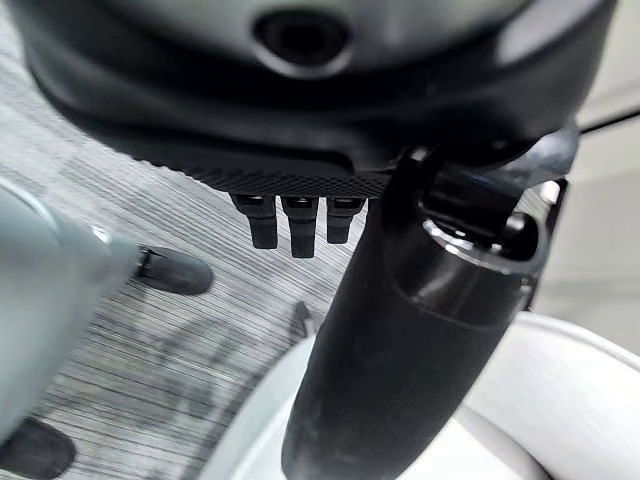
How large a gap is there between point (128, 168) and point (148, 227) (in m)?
0.103

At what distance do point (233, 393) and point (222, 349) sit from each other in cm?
9.0

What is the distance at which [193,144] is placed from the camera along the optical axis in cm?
5.9

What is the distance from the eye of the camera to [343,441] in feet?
0.289

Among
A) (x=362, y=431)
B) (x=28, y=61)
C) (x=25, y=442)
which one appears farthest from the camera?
(x=25, y=442)

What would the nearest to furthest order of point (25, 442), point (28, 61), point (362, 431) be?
1. point (28, 61)
2. point (362, 431)
3. point (25, 442)

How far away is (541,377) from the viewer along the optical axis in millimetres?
231

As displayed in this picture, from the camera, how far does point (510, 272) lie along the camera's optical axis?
6.3cm

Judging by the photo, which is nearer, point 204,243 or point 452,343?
point 452,343

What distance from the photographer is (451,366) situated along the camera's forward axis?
74 mm

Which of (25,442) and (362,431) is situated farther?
(25,442)

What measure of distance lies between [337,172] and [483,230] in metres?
0.036

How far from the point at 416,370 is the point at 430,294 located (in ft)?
0.069

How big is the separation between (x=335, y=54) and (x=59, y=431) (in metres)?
0.685

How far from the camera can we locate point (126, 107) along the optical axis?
5.1 cm

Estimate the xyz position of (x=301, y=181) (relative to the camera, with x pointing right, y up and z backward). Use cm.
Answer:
(-0.9, 1.8, -7.8)

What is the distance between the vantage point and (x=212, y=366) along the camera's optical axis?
567mm

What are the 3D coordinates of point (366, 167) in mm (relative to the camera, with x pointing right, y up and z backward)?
(7, 19, -70)

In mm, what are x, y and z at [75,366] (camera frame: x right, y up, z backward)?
(-413, -183, -480)

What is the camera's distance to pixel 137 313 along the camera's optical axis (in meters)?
0.516

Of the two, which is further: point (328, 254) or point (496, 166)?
point (328, 254)

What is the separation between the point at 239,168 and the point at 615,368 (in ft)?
0.880

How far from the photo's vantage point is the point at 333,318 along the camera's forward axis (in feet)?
0.289
